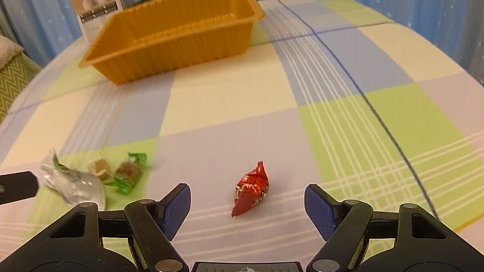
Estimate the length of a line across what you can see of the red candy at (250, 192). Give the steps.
True span ≈ 2.1 cm
Edges: (239, 180), (259, 202)
Span in the image = √((259 - 239)² + (202 - 180)²) = 30 px
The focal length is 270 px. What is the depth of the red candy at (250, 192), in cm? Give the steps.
Distance = focal length × true span / span in the image = 270 × 2.1 / 30 = 18.9 cm
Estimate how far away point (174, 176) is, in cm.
22.4
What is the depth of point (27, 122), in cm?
36.1
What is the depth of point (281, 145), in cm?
23.4
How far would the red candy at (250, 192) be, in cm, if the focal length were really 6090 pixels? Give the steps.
Distance = focal length × true span / span in the image = 6090 × 2.1 / 30 = 426.3 cm
